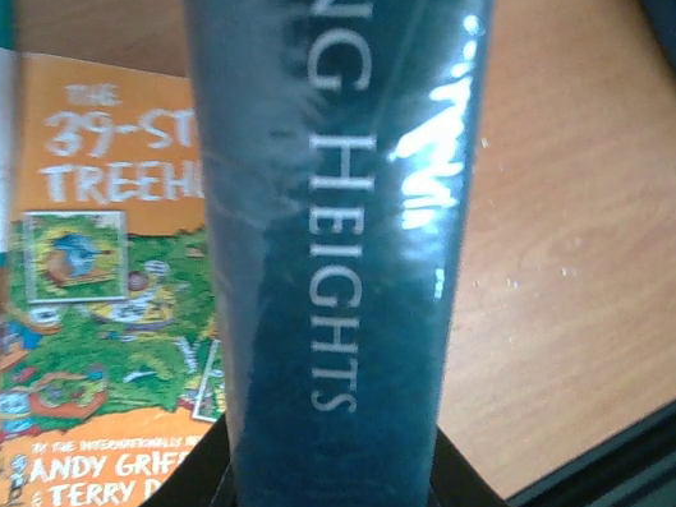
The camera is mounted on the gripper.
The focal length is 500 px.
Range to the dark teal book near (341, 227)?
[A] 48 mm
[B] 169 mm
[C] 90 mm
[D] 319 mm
A
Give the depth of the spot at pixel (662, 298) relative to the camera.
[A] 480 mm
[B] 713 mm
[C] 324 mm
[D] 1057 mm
C
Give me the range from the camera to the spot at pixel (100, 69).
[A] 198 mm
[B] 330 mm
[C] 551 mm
A
